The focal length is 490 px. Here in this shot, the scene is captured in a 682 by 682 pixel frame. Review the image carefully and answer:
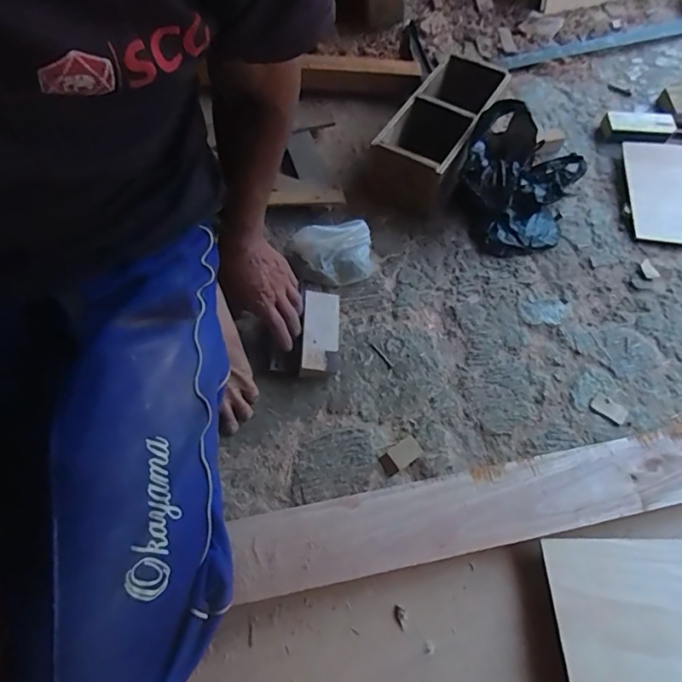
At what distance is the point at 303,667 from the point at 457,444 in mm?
319

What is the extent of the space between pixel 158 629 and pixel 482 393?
0.489 metres

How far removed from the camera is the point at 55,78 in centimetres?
19.7

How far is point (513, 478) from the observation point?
53.3 centimetres

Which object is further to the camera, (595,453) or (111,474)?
(595,453)

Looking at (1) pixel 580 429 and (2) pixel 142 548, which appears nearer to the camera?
(2) pixel 142 548

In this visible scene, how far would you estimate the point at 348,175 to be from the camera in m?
0.901

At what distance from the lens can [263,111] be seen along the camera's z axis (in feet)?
1.465

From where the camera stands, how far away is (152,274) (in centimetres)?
39.9

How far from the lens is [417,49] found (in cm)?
100.9

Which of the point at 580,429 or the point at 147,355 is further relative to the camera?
the point at 580,429

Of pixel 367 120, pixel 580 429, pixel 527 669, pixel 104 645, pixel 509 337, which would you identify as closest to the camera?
pixel 104 645

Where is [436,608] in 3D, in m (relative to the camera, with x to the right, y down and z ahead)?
(0.097, 0.269, 0.495)

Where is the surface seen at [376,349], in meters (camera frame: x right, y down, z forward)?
(0.052, 0.013, 0.716)

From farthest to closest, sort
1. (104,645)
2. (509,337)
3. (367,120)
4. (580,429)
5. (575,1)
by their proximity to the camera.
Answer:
(575,1) → (367,120) → (509,337) → (580,429) → (104,645)

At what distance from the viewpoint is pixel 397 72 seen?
3.162 ft

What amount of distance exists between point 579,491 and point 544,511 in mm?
50

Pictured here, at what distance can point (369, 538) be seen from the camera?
1.622 feet

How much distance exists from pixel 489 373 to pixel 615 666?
362 millimetres

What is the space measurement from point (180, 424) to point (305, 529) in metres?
0.183

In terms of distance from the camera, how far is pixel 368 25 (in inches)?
39.44

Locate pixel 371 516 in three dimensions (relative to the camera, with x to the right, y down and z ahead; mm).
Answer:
(31, 181, 507)

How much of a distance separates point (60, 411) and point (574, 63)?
1189mm
